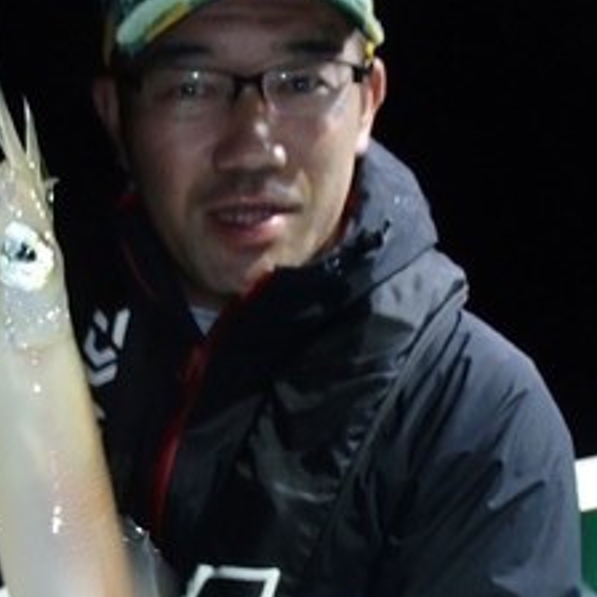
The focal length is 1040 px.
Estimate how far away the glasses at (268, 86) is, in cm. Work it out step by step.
Edge pixels: (133, 94), (362, 82)
True size ≈ 14.5 cm
Apparent size = √((362 - 133)² + (94 - 82)²) = 229 px
Distance = focal length · true size / apparent size = 1040 · 14.5 / 229 = 65.9 cm
